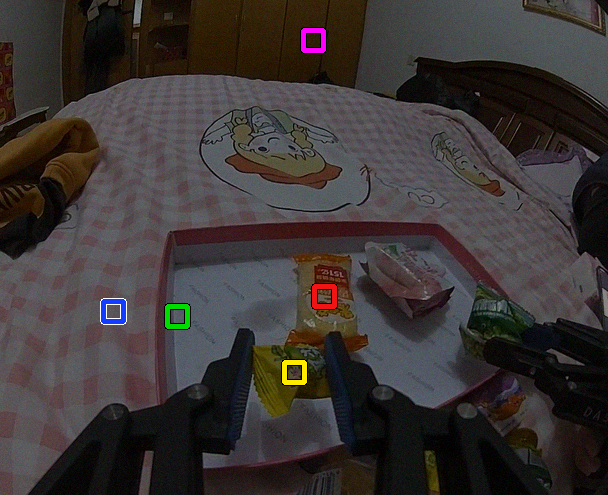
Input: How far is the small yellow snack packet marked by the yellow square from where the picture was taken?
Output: 0.112 m
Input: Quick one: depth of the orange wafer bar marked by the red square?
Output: 0.188 m
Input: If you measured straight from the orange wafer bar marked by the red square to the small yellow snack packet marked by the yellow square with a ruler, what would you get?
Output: 0.080 m
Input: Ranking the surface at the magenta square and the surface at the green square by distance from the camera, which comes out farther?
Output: the surface at the magenta square
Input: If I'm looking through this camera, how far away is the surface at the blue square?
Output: 0.159 m
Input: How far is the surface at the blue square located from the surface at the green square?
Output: 0.047 m
